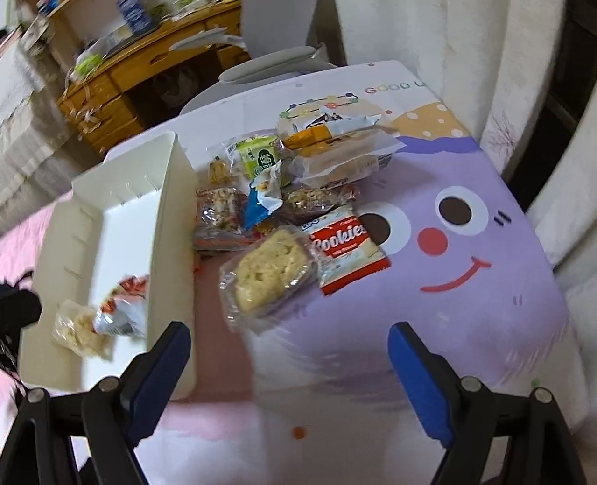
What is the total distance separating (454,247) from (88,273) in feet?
1.638

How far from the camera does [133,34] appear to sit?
41.08 inches

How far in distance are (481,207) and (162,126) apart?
584 mm

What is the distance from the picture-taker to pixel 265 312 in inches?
10.27

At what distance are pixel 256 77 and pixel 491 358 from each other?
61.8 centimetres

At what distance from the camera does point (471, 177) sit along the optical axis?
0.993ft

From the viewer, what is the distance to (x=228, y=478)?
19.6cm

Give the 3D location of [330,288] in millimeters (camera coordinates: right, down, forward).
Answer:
(30, 44, 269)

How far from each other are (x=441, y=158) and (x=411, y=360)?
0.314 meters

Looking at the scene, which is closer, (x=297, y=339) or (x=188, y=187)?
(x=297, y=339)

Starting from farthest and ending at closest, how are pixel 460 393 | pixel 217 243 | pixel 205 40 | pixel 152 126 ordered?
pixel 152 126 → pixel 205 40 → pixel 217 243 → pixel 460 393

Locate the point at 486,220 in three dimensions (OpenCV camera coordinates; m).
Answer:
(0.212, -0.025, 0.271)

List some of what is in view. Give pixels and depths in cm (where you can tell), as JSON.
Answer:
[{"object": "wooden desk", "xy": [125, 80], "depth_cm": 97.1}, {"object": "white plastic bin", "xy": [176, 187], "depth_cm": 30.1}, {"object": "blue packet", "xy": [260, 203], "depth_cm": 28.0}, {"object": "green packet", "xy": [260, 157], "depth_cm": 32.5}, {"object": "clear-wrapped rice cracker", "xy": [78, 332]}, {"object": "clear-wrapped rice cake", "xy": [270, 273]}]

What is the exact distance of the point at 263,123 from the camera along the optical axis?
1.405 ft

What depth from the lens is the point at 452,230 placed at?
0.906 ft

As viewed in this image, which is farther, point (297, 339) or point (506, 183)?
point (506, 183)

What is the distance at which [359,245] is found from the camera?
276 millimetres

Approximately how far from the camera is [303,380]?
0.236m
